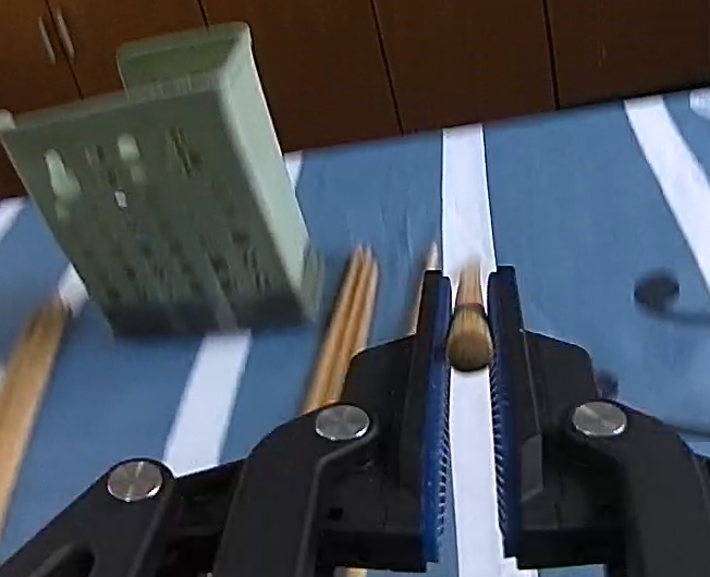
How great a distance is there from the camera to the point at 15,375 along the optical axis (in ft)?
1.221

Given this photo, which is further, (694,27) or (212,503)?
(694,27)

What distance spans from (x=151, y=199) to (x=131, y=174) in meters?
0.016

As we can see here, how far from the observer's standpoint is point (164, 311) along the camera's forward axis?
362 mm

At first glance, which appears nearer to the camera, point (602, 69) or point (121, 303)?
point (121, 303)

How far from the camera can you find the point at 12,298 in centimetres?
44.0

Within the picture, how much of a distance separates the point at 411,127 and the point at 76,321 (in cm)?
126.8

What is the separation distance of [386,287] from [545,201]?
0.108 meters

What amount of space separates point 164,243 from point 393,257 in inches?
4.99

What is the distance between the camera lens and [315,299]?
365 millimetres

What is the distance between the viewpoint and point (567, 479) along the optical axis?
2.83 inches

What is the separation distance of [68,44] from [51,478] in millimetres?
1414

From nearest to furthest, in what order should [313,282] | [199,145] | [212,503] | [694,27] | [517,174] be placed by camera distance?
[212,503] < [199,145] < [313,282] < [517,174] < [694,27]

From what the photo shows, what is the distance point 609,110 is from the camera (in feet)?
1.432

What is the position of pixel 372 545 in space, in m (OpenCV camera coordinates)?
(0.001, 0.029, 0.071)

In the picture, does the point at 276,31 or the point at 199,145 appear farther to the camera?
the point at 276,31

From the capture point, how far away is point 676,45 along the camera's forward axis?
1.385 meters

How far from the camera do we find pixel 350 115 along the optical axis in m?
1.548

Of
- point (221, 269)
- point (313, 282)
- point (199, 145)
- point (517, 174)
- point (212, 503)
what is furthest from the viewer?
point (517, 174)

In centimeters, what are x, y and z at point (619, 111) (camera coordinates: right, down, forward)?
(18.4, -12.0, 43.3)

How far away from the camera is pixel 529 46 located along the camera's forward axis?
141.0cm

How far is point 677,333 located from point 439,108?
1323mm

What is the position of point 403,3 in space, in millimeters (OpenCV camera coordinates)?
(96, -610, 1357)
